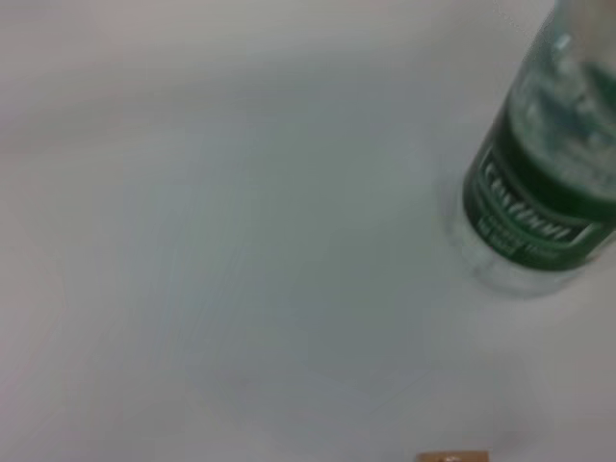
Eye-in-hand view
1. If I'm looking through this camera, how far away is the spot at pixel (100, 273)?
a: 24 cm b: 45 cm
a
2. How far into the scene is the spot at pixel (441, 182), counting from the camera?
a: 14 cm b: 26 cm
b
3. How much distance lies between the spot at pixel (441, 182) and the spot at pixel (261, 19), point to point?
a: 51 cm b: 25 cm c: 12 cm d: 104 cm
c
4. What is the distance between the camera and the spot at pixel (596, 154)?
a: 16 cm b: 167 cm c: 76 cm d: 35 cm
a
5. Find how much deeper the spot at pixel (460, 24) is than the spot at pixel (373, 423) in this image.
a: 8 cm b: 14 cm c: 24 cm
a
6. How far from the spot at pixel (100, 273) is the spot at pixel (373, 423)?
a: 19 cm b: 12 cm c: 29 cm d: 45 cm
b
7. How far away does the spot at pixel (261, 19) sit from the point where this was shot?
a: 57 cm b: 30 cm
b
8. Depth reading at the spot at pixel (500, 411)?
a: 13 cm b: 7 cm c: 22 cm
c
